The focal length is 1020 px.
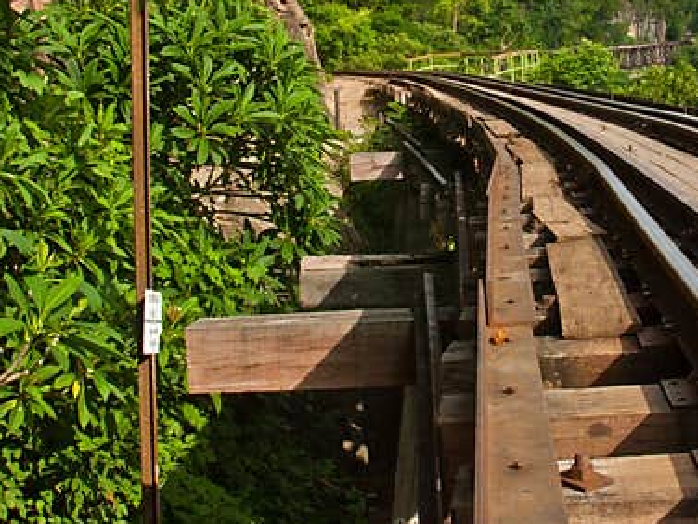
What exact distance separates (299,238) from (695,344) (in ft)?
16.8

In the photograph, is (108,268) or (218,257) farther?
(218,257)

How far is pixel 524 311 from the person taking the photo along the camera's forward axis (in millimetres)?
3338

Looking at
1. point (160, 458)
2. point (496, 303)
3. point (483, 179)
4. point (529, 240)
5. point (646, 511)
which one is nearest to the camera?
point (646, 511)

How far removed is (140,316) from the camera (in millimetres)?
4702

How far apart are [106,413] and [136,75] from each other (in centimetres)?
192

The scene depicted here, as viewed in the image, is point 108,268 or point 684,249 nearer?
point 684,249

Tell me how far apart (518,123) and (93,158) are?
7966 mm

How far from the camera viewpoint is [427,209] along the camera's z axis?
1378cm

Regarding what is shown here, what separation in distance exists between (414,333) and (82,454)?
2.40m

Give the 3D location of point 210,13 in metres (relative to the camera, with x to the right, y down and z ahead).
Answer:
(-0.99, -1.79, 7.37)

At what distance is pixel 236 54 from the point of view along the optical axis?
7413 mm

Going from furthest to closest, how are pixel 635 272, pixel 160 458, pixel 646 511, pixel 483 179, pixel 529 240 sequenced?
pixel 483 179 > pixel 160 458 > pixel 529 240 > pixel 635 272 > pixel 646 511

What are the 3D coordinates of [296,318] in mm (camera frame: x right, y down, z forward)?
(-240, 258, 4892)

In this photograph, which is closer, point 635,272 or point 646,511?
point 646,511

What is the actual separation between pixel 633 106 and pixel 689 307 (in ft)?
43.1

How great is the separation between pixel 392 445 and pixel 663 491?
563cm

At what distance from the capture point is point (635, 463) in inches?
94.7

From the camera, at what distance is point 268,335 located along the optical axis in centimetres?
490

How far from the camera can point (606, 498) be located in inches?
85.8

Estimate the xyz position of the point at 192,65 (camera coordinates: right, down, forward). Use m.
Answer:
(-1.07, -1.35, 7.05)

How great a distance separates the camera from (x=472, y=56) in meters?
56.8

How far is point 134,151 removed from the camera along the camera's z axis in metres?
4.84
